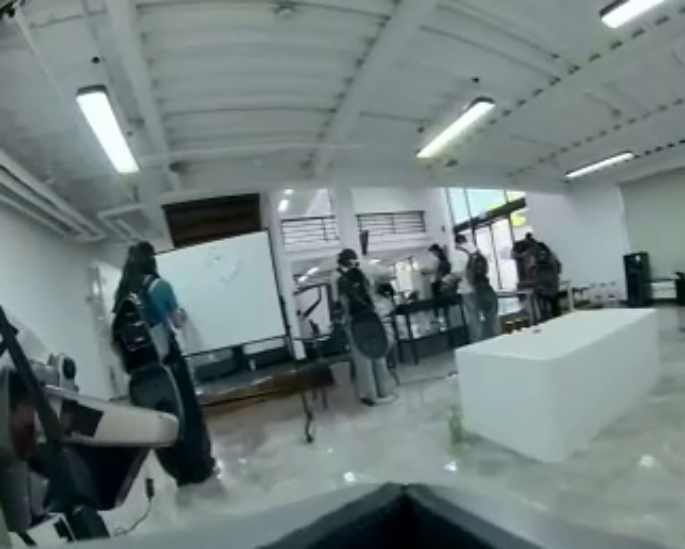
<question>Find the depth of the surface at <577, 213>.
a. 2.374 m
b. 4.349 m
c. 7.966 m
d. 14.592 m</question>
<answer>b</answer>
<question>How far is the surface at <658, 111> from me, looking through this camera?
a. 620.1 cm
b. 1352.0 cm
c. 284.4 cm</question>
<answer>c</answer>
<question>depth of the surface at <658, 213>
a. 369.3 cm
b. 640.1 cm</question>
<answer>a</answer>
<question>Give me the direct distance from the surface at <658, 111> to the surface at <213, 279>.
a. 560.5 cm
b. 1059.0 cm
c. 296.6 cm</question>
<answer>a</answer>
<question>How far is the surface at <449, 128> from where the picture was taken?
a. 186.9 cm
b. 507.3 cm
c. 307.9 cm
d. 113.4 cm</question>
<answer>c</answer>
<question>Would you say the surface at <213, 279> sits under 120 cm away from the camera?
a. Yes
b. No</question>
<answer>b</answer>
